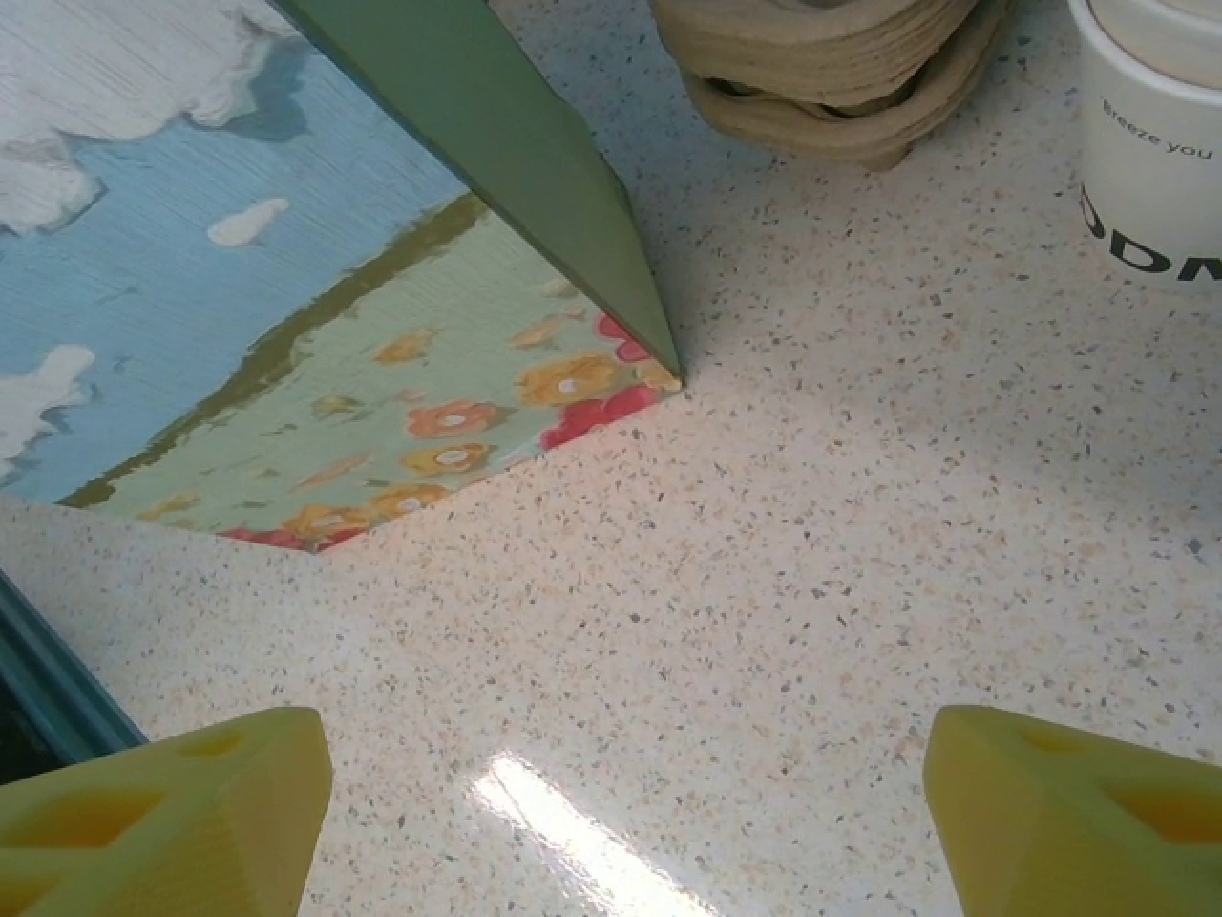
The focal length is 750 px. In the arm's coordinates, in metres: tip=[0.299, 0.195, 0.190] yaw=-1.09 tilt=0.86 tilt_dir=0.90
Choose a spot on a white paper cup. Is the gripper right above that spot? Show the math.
White paper cup: pixel (1156, 155)
Going straight down, the gripper lands at: (854, 714)
Error right in the picture ≈ 0.094 m
Error up in the picture ≈ 0.126 m
Picture right, in the arm's axes = (cos(yaw), sin(yaw)) = (cos(-1.09), sin(-1.09)) = (0.462, -0.887)
Picture up, in the arm's axes = (-sin(yaw), cos(yaw)) = (0.887, 0.462)
Move = error right × picture right + error up × picture up = 0.094 × (0.462, -0.887) + 0.126 × (0.887, 0.462) = (0.155, -0.025) m
Target = tip + move = (0.299, 0.195) + (0.155, -0.025) = (0.454, 0.170) m
Length of the move = √(0.155² + (-0.025)²) = 0.157 m
Lined up (within 0.02 m)? 0.157 ≥ 0.02, so no
